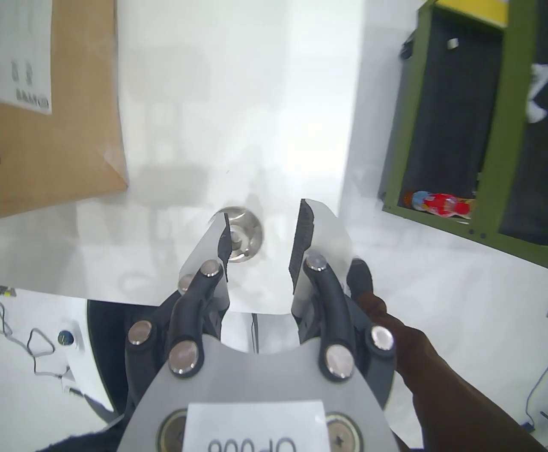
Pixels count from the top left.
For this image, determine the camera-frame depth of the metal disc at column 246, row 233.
about 20.0 centimetres
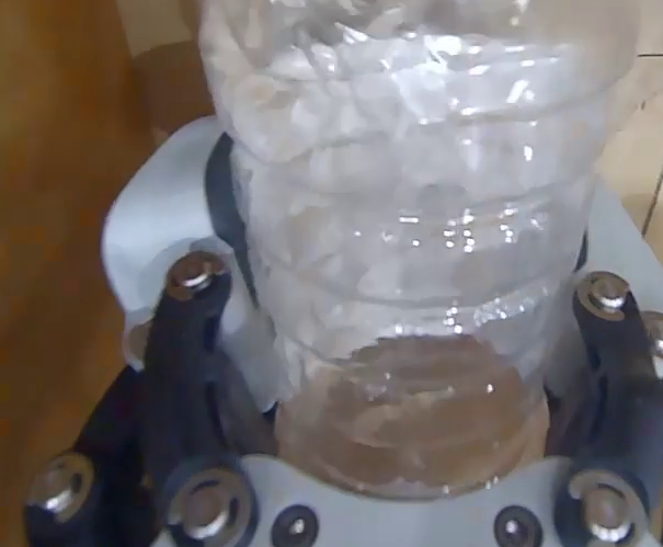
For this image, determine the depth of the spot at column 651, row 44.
about 14.5 centimetres
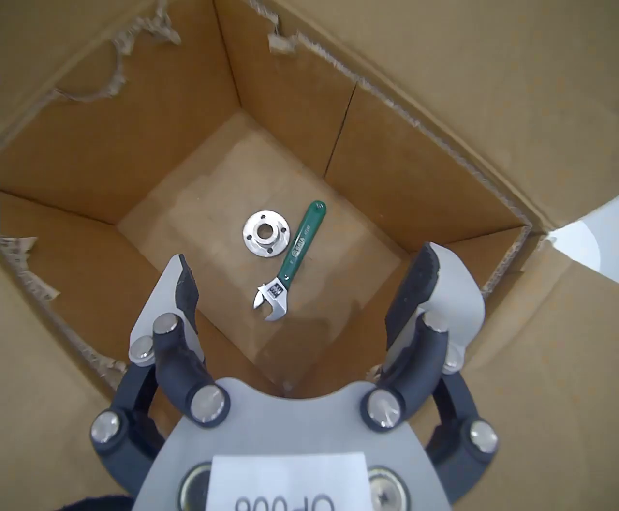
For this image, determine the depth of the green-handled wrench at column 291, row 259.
about 27.7 centimetres
